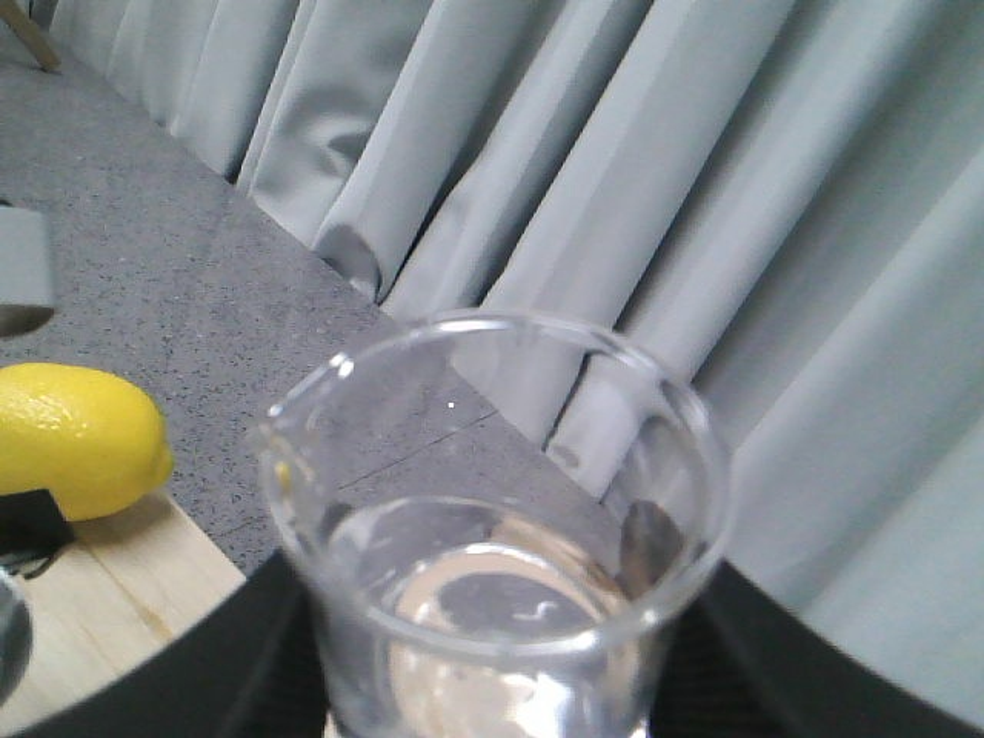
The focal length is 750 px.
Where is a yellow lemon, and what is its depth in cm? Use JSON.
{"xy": [83, 434], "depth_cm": 30.4}
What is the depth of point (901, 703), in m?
0.066
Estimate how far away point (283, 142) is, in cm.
71.5
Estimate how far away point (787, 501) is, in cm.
54.3
